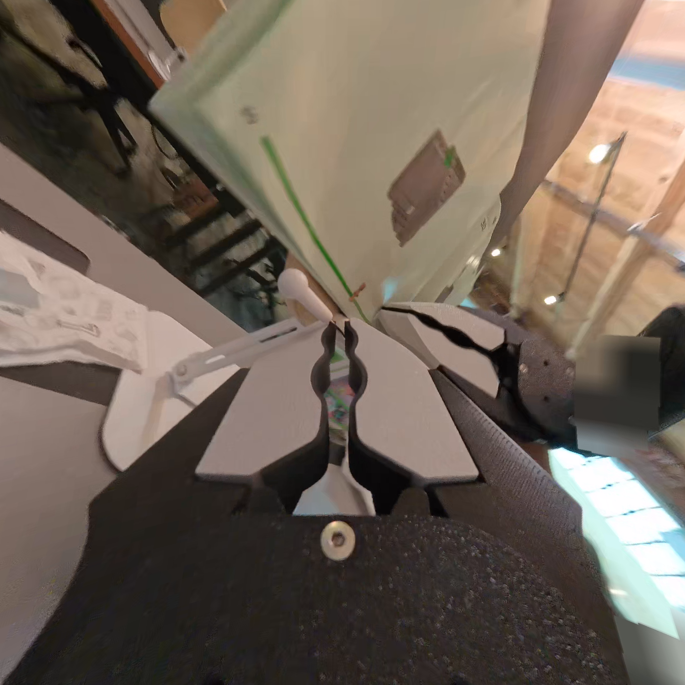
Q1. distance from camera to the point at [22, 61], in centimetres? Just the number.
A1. 142.1

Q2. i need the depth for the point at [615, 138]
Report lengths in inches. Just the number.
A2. 97.8

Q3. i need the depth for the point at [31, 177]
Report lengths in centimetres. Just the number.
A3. 23.6

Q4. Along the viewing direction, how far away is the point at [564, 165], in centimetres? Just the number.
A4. 309.0

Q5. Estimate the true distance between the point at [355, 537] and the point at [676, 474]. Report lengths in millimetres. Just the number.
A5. 5867

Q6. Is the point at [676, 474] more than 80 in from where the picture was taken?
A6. yes

